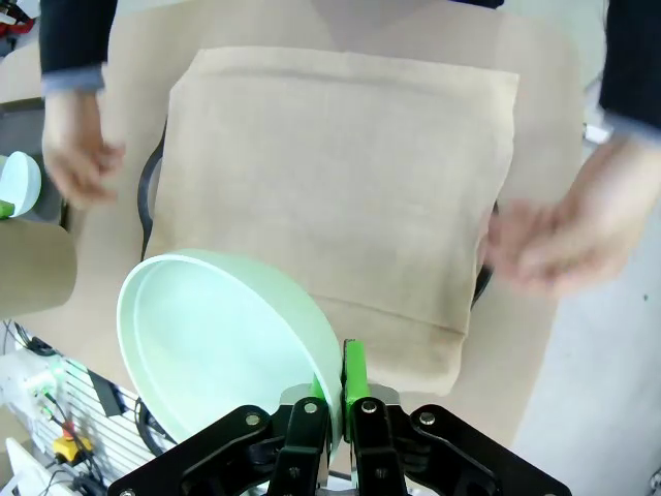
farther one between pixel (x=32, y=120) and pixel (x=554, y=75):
pixel (x=32, y=120)
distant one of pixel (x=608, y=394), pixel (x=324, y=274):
pixel (x=608, y=394)
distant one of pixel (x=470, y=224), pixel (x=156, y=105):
pixel (x=156, y=105)
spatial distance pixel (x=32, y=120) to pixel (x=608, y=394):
195.7 cm
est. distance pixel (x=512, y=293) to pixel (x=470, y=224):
9.1 cm
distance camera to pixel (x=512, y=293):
37.3 cm
